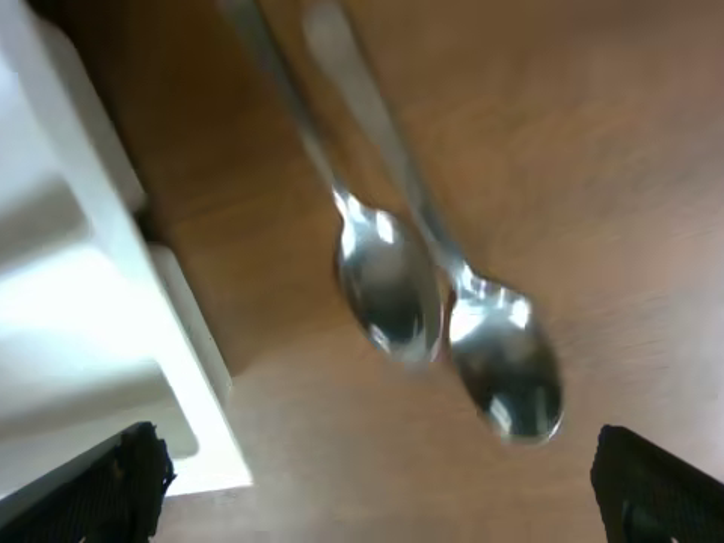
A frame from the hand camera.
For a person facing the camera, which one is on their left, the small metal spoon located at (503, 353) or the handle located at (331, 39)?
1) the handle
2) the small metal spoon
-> 2) the small metal spoon
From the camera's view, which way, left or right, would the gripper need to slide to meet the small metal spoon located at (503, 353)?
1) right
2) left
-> 1) right
